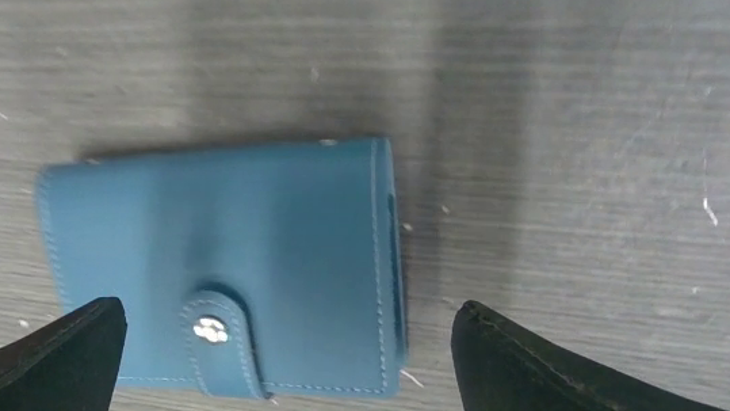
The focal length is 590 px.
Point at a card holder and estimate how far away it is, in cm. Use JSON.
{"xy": [236, 240], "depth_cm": 16.1}
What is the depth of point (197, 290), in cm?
16.7
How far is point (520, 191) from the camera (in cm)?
16.0
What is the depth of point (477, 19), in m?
0.149
